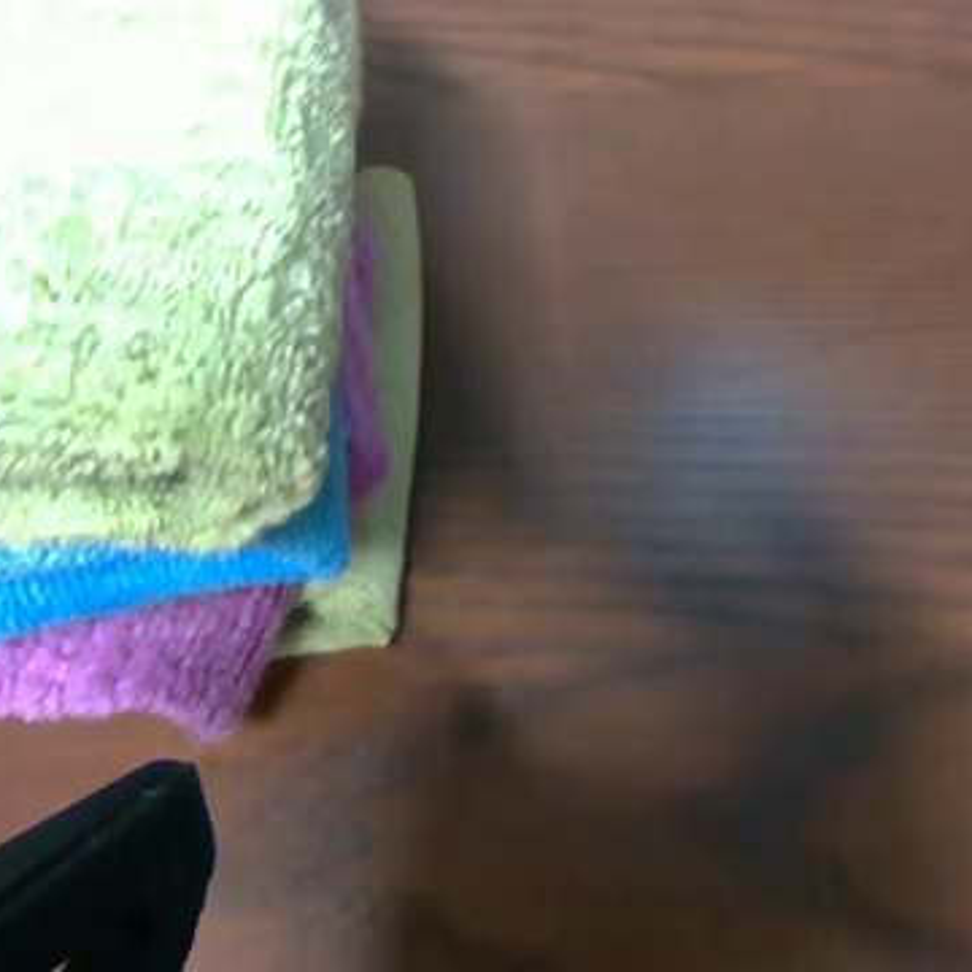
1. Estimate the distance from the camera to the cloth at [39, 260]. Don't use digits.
Nine centimetres
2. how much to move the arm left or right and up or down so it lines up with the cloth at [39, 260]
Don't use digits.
Left: six centimetres and up: five centimetres
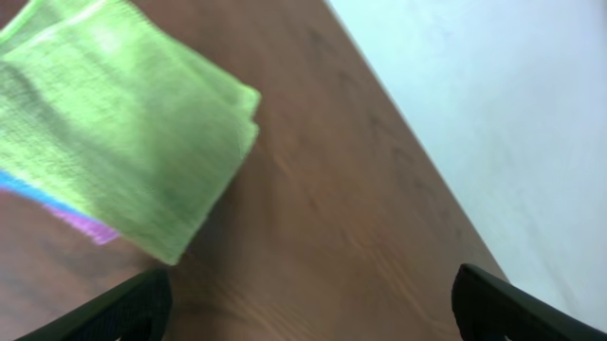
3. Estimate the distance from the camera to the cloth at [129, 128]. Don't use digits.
Twenty-one centimetres
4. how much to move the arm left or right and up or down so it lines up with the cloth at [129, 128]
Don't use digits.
Left: twelve centimetres and up: one centimetre
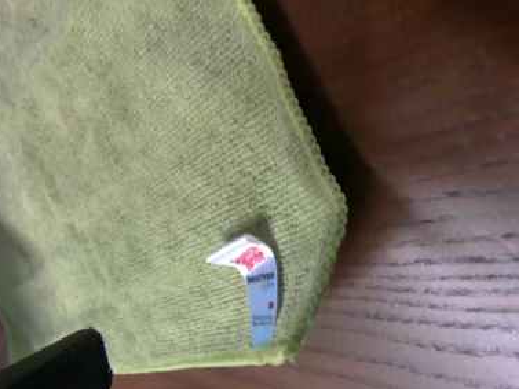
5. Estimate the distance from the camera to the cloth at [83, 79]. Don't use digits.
Eighteen centimetres
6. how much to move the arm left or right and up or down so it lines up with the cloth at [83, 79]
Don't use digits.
Left: nine centimetres and up: four centimetres
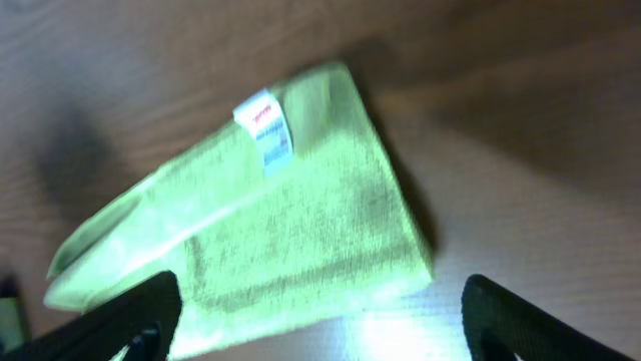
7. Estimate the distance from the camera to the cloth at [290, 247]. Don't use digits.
Twenty centimetres
